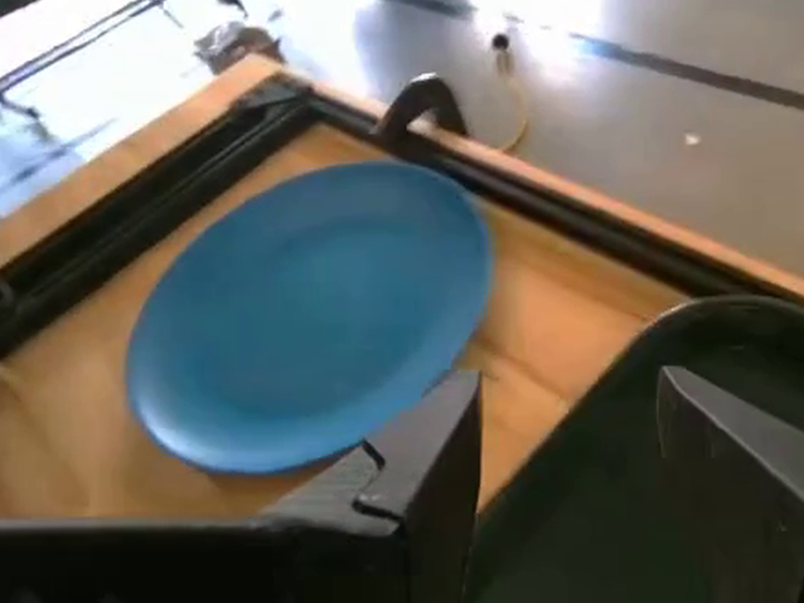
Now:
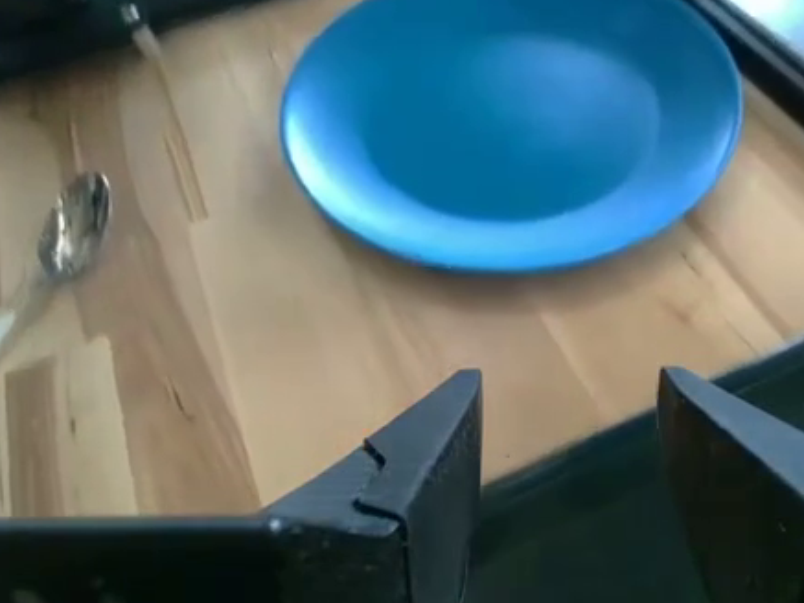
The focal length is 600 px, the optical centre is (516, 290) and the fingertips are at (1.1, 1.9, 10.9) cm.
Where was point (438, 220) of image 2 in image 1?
[292, 425]
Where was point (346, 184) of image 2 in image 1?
[202, 431]
